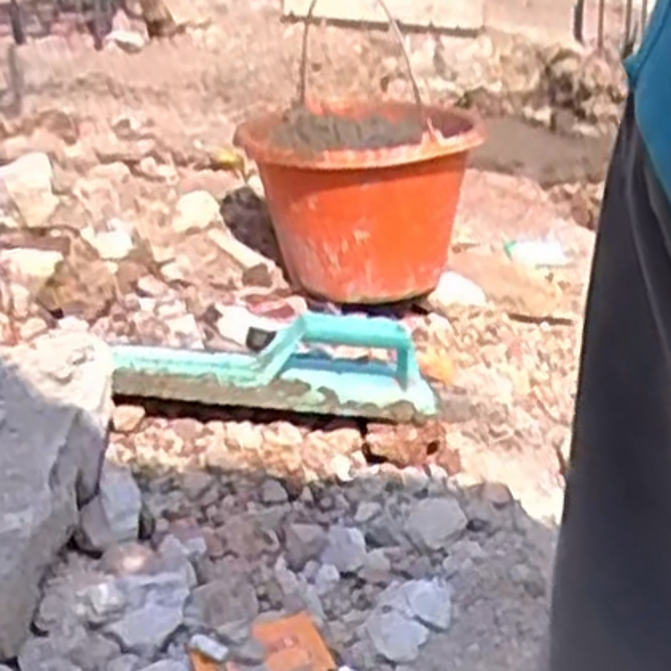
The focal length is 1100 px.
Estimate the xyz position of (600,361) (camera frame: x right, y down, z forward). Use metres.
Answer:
(0.062, 0.006, 0.256)

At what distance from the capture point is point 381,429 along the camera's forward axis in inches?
33.19

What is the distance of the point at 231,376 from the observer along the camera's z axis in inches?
33.39

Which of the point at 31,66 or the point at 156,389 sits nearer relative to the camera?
the point at 156,389

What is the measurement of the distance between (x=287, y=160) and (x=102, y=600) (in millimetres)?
427

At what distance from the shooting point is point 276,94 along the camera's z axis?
7.505ft

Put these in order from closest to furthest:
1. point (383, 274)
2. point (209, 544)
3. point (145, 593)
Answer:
point (145, 593) → point (209, 544) → point (383, 274)

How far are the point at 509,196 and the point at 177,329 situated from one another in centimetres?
71.3

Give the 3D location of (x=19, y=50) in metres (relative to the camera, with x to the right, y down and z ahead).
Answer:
(-0.608, -0.551, 2.164)

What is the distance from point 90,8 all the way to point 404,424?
1957 mm

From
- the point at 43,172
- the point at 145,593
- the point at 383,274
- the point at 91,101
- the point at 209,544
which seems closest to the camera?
the point at 145,593

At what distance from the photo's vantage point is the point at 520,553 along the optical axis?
794 mm

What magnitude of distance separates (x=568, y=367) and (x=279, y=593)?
0.455 meters

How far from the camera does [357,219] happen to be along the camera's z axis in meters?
0.964

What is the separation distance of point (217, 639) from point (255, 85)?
1.759 metres

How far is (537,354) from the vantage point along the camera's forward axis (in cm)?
106.4

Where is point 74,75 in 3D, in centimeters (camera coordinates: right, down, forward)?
(-50.6, -50.4, 216.7)

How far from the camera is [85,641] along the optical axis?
0.641 metres

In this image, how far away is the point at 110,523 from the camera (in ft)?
2.337

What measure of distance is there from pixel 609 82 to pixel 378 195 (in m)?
1.766

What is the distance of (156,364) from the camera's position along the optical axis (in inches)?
32.82

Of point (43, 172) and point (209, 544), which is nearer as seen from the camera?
point (209, 544)
